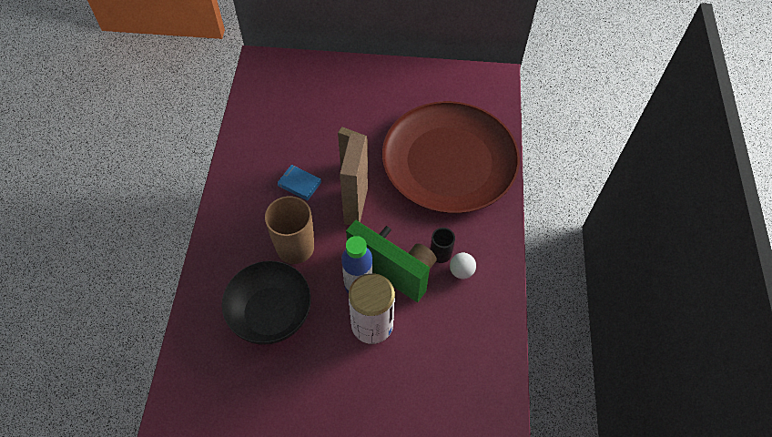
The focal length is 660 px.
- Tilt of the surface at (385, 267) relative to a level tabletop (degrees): 90 degrees
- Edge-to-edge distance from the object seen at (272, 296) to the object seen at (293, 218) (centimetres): 1.9 cm
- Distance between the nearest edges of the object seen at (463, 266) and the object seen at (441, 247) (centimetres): 0.7 cm
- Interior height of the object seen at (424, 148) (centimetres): 2.0 cm
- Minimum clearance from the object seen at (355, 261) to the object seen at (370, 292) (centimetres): 1.8 cm
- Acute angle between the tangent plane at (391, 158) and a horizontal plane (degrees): 24 degrees
